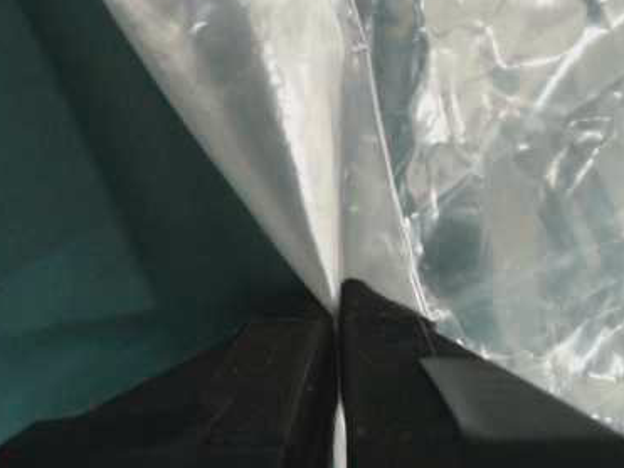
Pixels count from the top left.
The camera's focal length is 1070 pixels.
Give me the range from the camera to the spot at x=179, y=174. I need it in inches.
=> 6.0
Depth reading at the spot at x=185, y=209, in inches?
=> 5.7
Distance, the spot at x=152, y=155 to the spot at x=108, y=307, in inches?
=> 0.9
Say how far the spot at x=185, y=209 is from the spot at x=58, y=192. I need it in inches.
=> 0.8
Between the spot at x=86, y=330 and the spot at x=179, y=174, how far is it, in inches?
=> 1.1
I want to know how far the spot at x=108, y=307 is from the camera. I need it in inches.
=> 5.4
